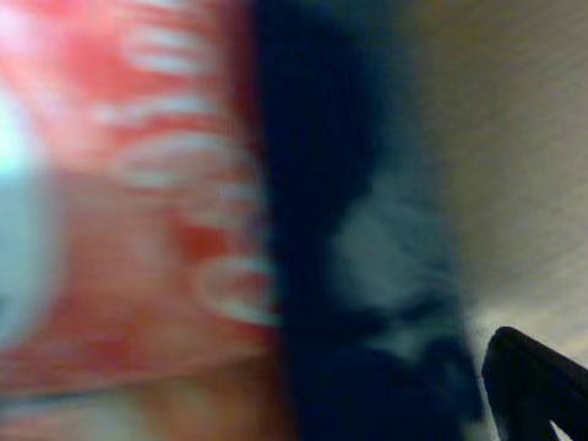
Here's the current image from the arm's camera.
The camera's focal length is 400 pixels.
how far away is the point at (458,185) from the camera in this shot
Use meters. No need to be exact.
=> Roughly 0.10 m.
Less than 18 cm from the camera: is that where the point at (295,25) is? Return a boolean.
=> True
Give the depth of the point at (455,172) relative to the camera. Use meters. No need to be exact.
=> Somewhere near 0.10 m.
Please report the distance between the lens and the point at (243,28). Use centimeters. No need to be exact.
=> 10 cm or so.
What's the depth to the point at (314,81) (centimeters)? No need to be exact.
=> Somewhere near 10 cm.
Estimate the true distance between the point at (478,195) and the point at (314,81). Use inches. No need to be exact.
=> About 2 in, straight-line.
